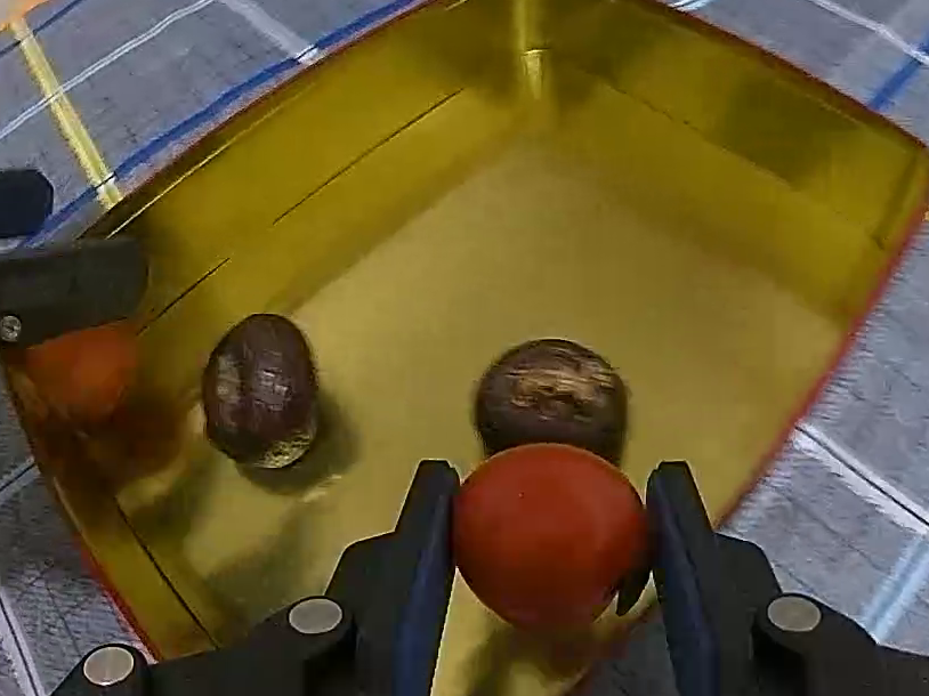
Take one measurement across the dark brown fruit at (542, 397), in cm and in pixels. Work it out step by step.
Physical span ≈ 3.7 cm
Edge pixels: (476, 393), (627, 403)
Span in pixels = √((627 − 476)² + (403 − 393)²) = 151 px
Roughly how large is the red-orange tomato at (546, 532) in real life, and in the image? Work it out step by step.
Physical span ≈ 2.9 cm
Edge pixels: (474, 471), (614, 590)
Span in pixels = √((614 − 474)² + (590 − 471)²) = 184 px
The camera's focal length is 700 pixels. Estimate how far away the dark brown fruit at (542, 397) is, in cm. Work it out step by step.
Distance from the camera = focal length × physical span ÷ span in pixels = 700 × 3.7 ÷ 151 = 17.2 cm
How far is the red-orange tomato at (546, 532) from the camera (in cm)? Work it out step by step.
Distance from the camera = focal length × physical span ÷ span in pixels = 700 × 2.9 ÷ 184 = 11.0 cm
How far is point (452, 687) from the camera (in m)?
0.153
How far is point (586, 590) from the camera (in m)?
0.100
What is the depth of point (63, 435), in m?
0.168
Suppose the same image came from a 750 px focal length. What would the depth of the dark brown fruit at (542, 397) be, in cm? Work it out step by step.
Distance from the camera = focal length × physical span ÷ span in pixels = 750 × 3.7 ÷ 151 = 18.4 cm
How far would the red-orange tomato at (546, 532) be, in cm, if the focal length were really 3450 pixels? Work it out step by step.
Distance from the camera = focal length × physical span ÷ span in pixels = 3450 × 2.9 ÷ 184 = 54.4 cm
